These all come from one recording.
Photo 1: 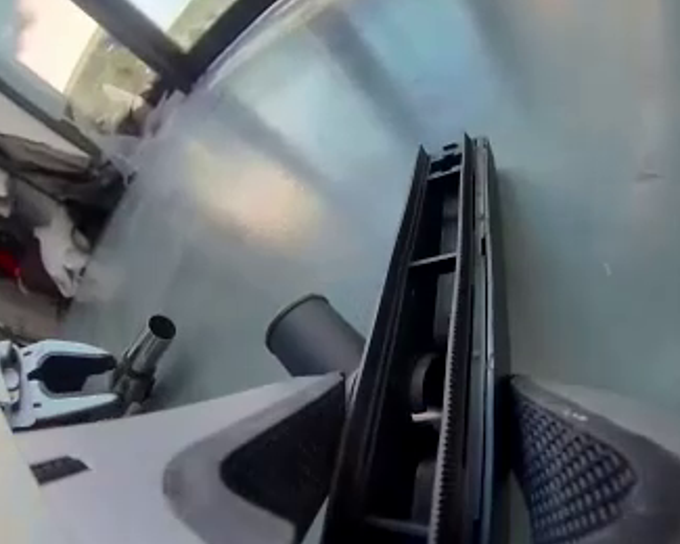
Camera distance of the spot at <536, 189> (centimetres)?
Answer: 13.8 cm
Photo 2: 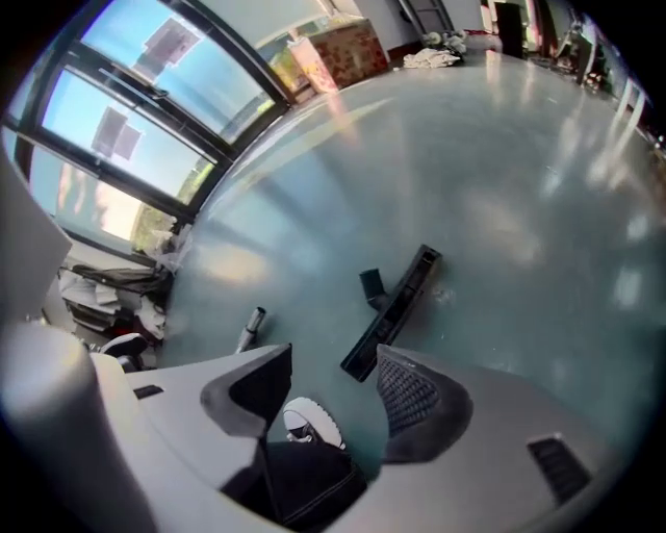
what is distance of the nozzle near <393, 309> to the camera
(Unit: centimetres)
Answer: 24.4 cm
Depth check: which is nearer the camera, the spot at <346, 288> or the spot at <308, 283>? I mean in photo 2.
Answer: The spot at <346, 288>
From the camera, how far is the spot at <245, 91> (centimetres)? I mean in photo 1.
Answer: 66.1 cm
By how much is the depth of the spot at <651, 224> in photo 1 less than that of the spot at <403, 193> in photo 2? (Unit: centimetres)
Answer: 25.0 cm
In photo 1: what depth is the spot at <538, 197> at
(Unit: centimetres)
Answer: 13.6 cm
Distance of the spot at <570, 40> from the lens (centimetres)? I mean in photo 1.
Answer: 14.7 cm
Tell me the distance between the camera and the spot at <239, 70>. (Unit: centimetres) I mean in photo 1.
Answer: 88.8 cm
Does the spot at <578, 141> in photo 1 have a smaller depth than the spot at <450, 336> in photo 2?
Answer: Yes
